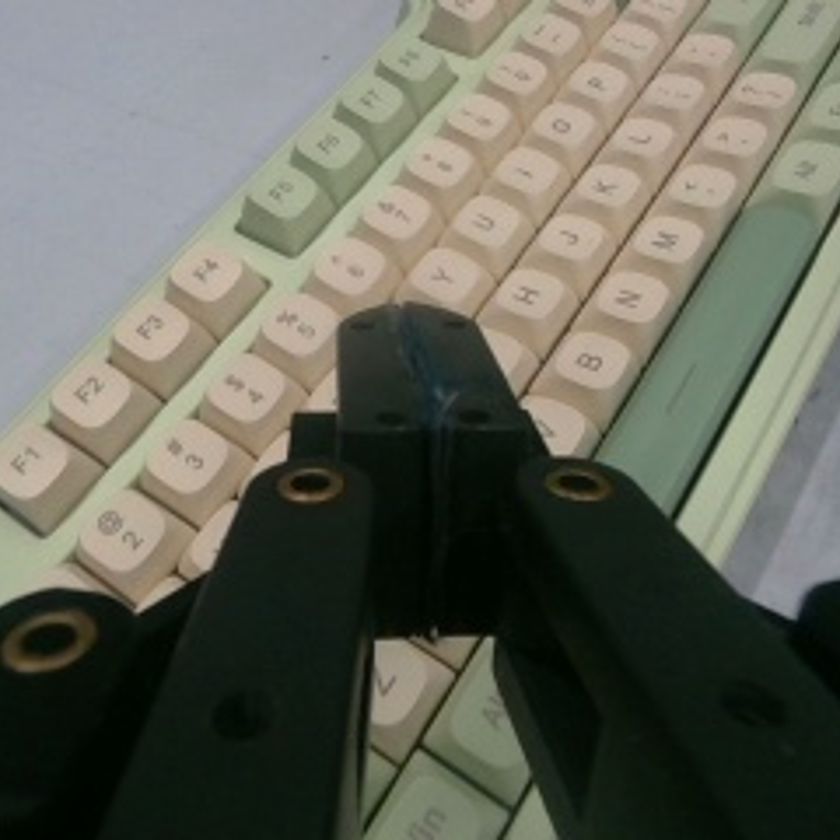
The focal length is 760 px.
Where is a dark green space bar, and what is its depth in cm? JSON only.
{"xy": [663, 435], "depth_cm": 14.6}
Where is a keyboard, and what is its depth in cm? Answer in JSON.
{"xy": [593, 173], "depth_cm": 18.2}
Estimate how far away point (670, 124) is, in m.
0.191
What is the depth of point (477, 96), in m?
0.195
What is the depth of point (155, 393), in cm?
16.8
